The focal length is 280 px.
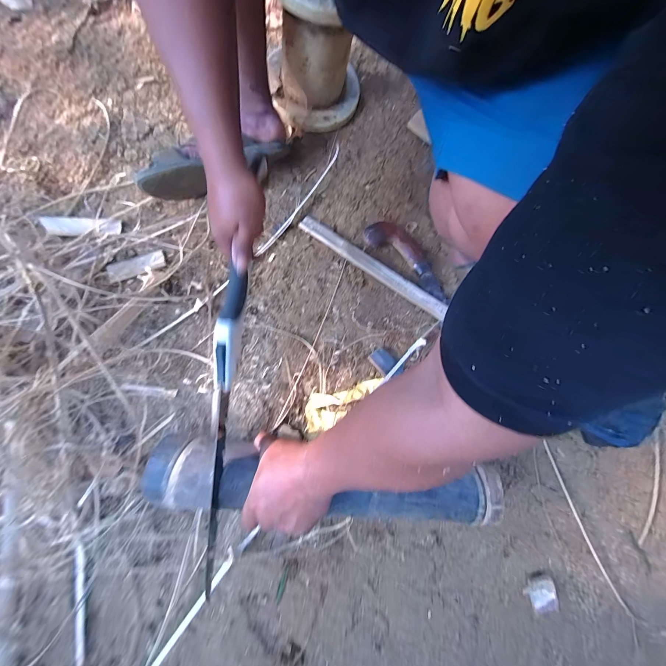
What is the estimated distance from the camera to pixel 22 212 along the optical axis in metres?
0.524

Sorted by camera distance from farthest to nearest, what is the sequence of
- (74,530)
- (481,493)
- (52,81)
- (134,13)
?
(134,13) → (52,81) → (74,530) → (481,493)

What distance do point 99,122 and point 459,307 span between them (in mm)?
805

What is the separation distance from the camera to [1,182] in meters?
0.533

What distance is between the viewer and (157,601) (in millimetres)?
399

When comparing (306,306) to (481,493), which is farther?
(306,306)

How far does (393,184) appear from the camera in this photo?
0.584 meters

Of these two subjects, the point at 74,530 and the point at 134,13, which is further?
the point at 134,13

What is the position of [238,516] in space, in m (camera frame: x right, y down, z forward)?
(-0.144, 0.280, 0.430)

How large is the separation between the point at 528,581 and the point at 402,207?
65.9cm

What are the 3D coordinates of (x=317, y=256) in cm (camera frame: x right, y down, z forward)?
(-2.9, -14.7, 54.0)

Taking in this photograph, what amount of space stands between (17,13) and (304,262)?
3.322 ft

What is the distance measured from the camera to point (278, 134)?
503 millimetres

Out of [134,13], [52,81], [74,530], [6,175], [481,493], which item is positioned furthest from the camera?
[134,13]

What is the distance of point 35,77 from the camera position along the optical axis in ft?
2.019

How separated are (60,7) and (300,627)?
1444mm

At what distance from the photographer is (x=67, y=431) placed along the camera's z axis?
1.406ft

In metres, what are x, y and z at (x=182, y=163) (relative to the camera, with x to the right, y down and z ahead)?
(-0.244, -0.274, 0.455)

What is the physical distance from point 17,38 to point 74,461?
3.306 feet

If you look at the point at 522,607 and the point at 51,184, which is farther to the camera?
the point at 51,184

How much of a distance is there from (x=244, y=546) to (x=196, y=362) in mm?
293

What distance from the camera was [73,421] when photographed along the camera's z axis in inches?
17.02

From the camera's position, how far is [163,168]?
0.446 metres
